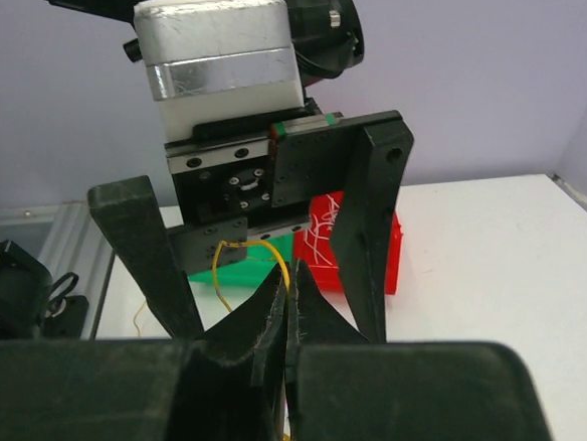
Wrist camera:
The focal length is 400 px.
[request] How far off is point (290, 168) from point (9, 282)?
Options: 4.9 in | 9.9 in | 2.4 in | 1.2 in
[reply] 9.9 in
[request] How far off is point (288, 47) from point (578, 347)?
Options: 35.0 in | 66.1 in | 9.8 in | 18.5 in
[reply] 18.5 in
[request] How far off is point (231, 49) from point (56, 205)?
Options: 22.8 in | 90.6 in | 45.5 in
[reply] 22.8 in
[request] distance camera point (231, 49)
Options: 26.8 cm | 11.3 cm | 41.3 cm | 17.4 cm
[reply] 11.3 cm
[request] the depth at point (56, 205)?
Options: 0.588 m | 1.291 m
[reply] 0.588 m
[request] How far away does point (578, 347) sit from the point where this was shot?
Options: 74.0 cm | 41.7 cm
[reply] 41.7 cm
